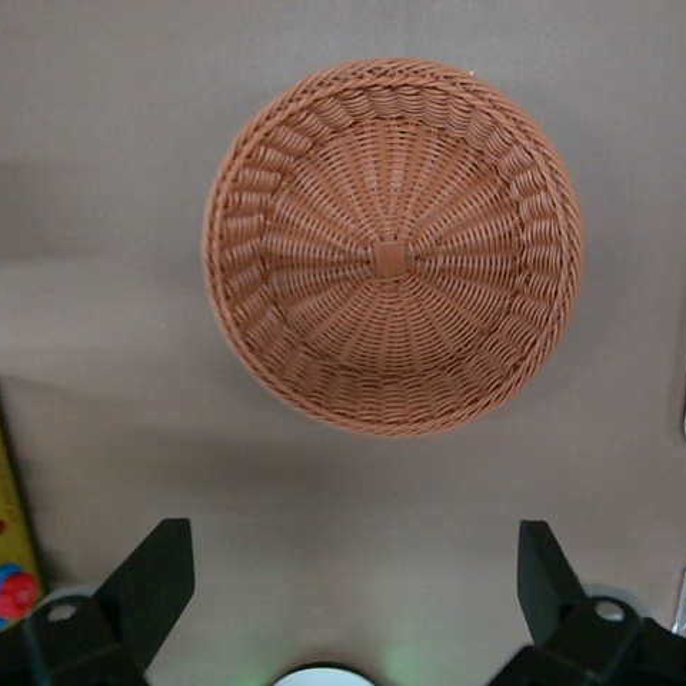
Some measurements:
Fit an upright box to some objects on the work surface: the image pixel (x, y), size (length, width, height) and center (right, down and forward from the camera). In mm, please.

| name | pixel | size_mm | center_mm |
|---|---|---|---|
| brown wicker basket | [393, 247] | [282, 280, 59] | [41, -66, 451] |

